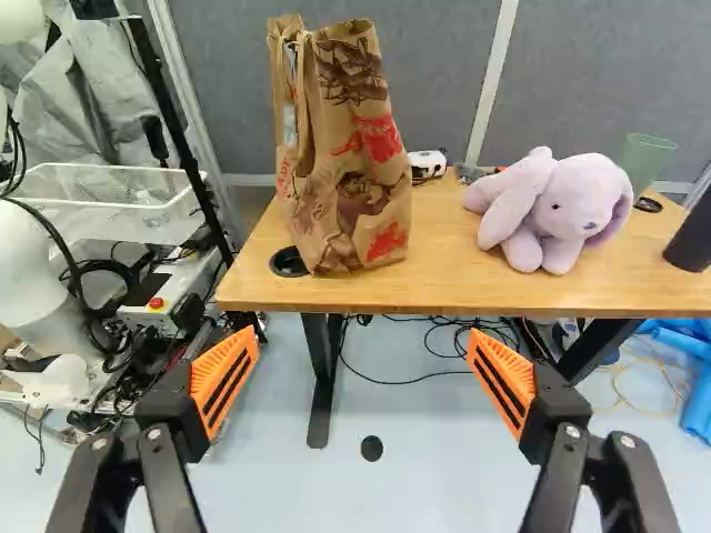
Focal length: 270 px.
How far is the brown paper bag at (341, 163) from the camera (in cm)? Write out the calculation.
True size ≈ 29.5 cm
Endpoints: (334, 24), (348, 272)
Apparent size = √((348 - 334)² + (272 - 24)²) = 248 px
Distance from the camera = focal length · true size / apparent size = 270 · 29.5 / 248 = 32.1 cm
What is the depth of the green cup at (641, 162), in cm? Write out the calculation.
True size ≈ 8.5 cm
Endpoints: (622, 148), (657, 174)
Apparent size = √((657 - 622)² + (174 - 148)²) = 44 px
Distance from the camera = focal length · true size / apparent size = 270 · 8.5 / 44 = 52.2 cm
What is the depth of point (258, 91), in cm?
76.2
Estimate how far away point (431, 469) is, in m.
0.814
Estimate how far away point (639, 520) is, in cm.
7.4
